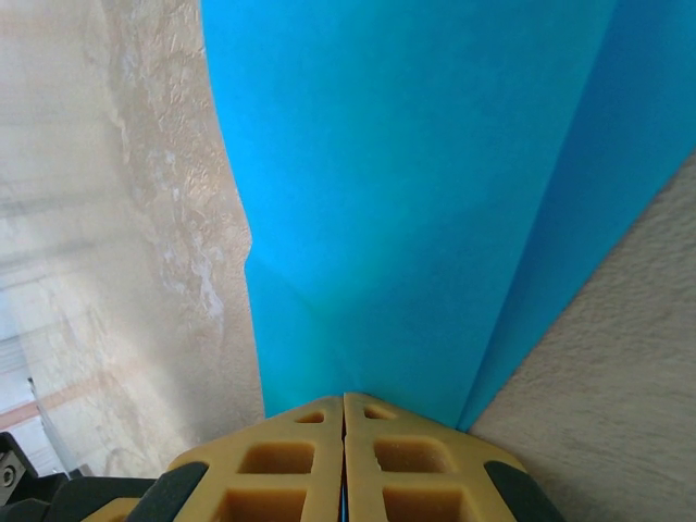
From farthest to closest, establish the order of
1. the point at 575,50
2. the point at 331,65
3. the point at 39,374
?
the point at 39,374 > the point at 331,65 > the point at 575,50

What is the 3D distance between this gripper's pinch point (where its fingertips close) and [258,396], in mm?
39

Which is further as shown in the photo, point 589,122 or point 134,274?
point 134,274

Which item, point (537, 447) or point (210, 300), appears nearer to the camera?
point (537, 447)

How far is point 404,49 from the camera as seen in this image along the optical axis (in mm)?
61

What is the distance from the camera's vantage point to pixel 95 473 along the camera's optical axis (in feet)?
1.316

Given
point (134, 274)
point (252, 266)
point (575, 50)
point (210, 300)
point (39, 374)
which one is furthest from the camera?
point (39, 374)

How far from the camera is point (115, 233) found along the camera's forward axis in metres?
0.173

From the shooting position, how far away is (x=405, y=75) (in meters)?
0.062

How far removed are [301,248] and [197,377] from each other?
3.49 inches

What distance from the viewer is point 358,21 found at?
0.213 ft

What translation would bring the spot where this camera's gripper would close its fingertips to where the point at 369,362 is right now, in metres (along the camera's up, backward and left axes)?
(0.013, 0.009, -0.004)

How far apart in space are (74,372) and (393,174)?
35.6cm

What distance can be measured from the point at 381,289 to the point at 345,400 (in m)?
0.026

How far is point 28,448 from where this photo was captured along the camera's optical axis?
25.24 inches

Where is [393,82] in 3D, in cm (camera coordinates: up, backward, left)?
(2.6, -6.4, -0.7)

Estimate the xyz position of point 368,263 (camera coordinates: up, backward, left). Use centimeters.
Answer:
(-0.1, -7.8, -0.4)

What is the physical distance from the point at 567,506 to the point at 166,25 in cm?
12.9

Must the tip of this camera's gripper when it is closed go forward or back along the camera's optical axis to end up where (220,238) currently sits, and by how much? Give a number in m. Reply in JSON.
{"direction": "forward", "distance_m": 0.020}

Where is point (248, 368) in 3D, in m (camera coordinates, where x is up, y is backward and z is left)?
(-0.031, -0.122, 0.028)

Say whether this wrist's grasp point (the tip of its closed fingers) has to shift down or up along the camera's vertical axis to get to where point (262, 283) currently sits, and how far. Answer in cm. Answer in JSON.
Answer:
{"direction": "up", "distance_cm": 2.8}

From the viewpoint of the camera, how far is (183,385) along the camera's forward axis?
16.5 cm

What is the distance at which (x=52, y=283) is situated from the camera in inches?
11.71

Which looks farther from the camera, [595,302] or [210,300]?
[210,300]

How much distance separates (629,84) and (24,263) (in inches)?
17.35

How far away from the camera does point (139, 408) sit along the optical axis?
0.220 m

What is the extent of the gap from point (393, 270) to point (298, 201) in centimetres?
2.5
